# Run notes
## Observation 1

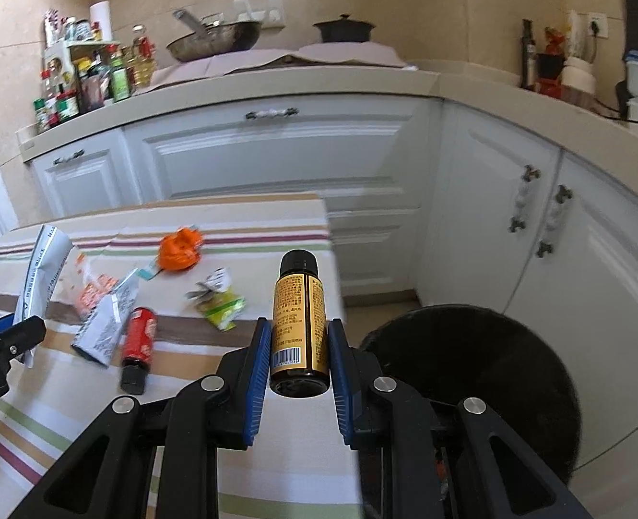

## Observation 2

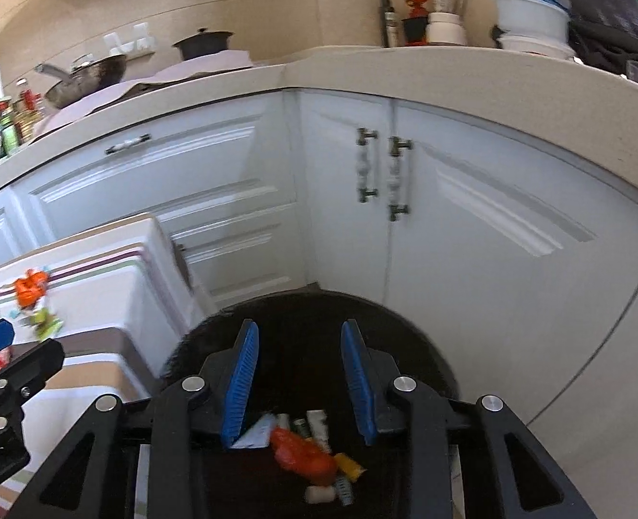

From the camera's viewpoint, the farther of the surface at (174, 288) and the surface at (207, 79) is the surface at (207, 79).
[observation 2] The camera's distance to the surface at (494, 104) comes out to eighteen centimetres.
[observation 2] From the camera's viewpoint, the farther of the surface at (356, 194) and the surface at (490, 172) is the surface at (356, 194).
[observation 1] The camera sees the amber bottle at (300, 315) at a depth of twelve centimetres.
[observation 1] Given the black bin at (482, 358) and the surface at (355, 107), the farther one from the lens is the surface at (355, 107).
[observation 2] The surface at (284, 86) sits sixty-one centimetres from the camera.
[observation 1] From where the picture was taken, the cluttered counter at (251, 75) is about fifty-four centimetres away.
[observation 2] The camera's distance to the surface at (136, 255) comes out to twenty-nine centimetres.
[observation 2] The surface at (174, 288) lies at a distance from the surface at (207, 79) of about forty-seven centimetres.
